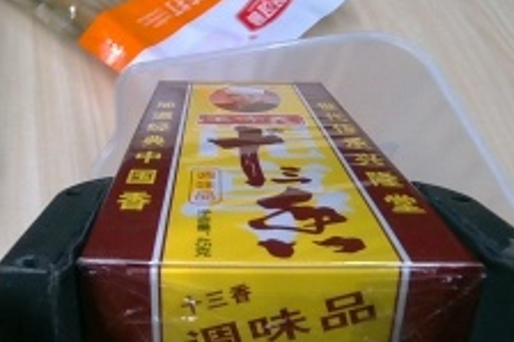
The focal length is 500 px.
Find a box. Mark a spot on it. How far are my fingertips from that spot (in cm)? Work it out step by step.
Where the fingertips would meet: at (250, 206), depth ≈ 11.2 cm
Box: at (276, 267), depth ≈ 6.8 cm
Ahead = object depth - fingertip depth = 6.8 - 11.2 = -4.4 cm
Right of the fingertips ≈ 0.0 cm
Down from the fingertips ≈ 0.6 cm
Distance = √(ahead² + right² + down²) = √((-4.4)² + 0.0² + 0.6²) = 4.4 cm
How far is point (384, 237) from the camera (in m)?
0.074
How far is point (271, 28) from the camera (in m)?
0.304
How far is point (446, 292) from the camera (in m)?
0.069
